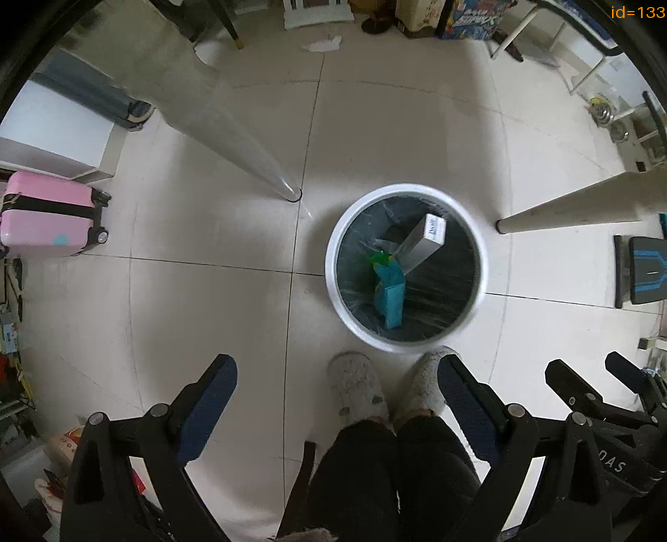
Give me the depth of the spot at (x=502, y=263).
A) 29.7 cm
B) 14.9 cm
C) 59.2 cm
C

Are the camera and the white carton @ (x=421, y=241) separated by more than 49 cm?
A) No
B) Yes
A

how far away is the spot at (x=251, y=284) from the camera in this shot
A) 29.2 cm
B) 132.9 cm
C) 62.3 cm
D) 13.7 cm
C

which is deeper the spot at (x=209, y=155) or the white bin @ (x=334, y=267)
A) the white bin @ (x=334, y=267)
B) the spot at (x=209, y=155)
B

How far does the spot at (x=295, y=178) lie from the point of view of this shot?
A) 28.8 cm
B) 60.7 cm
B

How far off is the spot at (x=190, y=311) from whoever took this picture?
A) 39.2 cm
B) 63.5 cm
B

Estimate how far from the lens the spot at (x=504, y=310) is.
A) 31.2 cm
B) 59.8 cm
B

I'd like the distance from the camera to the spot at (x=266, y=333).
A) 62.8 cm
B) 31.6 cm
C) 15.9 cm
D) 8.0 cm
A

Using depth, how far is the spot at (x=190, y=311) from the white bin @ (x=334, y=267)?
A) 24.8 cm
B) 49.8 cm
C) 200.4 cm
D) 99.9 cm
B

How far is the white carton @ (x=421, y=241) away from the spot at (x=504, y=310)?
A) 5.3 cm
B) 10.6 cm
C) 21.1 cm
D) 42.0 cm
D

